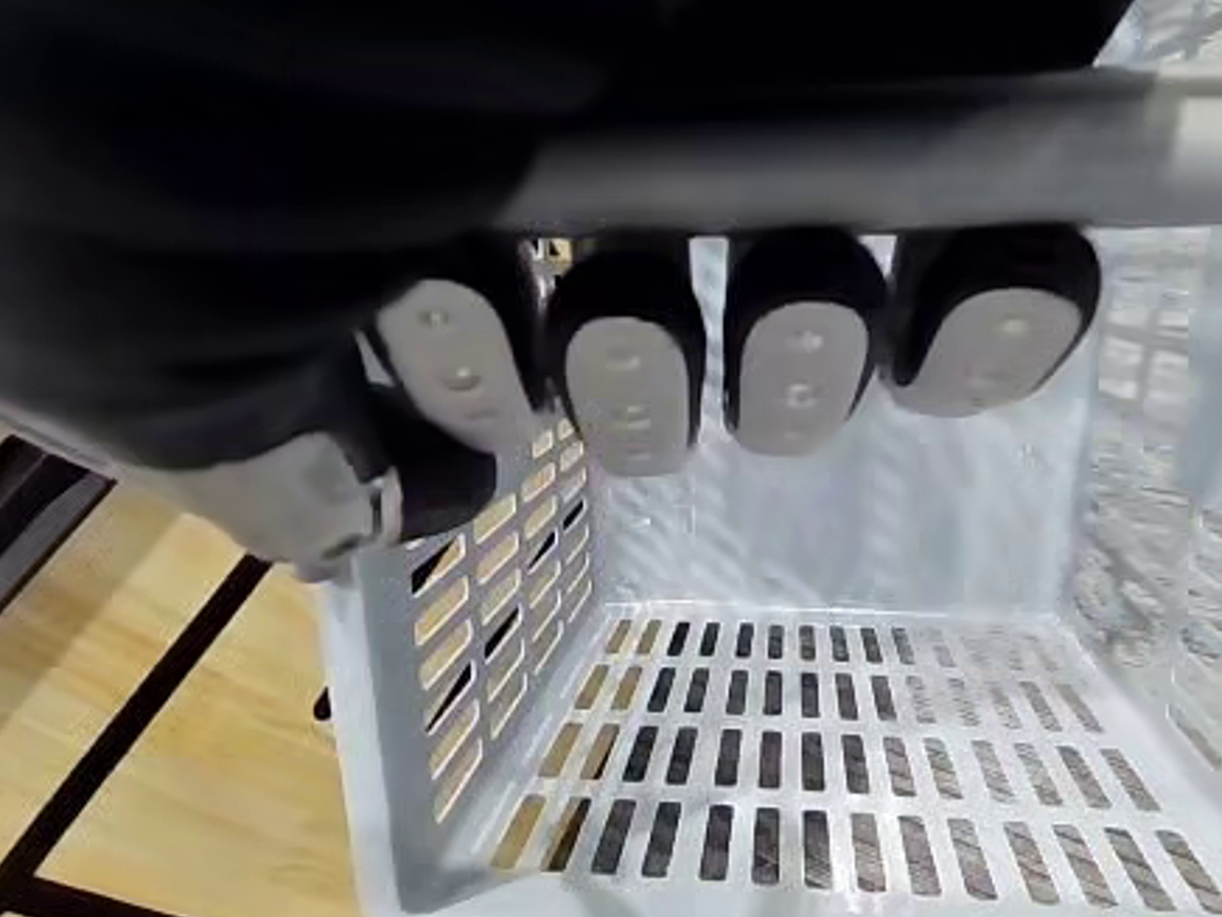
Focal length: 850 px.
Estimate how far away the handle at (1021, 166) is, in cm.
6.5
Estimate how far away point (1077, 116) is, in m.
0.069
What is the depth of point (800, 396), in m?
0.087
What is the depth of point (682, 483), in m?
0.373
